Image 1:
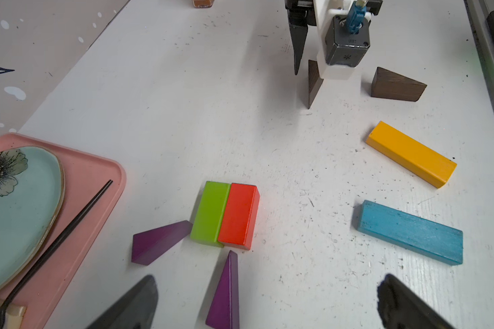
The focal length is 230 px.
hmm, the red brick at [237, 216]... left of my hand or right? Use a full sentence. The side of the gripper that the red brick at [237, 216] is on is the left.
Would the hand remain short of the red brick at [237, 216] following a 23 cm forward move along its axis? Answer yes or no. no
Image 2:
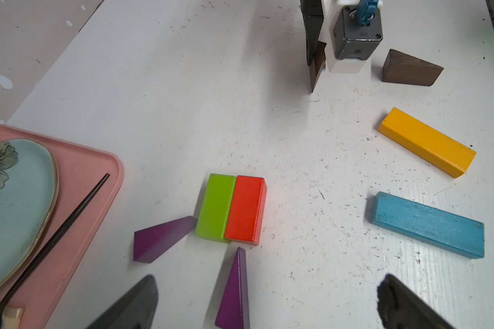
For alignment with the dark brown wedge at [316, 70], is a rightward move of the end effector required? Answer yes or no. yes
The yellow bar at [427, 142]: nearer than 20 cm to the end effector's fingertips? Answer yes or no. no
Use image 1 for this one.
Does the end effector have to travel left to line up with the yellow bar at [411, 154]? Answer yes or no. no
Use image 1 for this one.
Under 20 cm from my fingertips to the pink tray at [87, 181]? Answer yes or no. no
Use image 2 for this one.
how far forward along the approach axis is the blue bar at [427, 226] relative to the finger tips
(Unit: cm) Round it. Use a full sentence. The fingertips would draw level with the blue bar at [427, 226] after a forward move of 10 cm.
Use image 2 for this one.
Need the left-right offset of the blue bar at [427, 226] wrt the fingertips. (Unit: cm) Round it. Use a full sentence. The lateral offset of the blue bar at [427, 226] from the gripper fingertips is 15 cm right.
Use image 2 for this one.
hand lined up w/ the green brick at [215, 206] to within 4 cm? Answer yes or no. no
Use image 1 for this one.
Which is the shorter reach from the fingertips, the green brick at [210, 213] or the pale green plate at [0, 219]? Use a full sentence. Of the two candidates, the green brick at [210, 213] and the pale green plate at [0, 219], the one nearest the TCP is the green brick.
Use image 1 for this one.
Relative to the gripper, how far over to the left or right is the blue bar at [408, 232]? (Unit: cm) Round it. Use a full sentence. Centering the tool tip on the blue bar at [408, 232] calls for a sideways translation of 14 cm right.
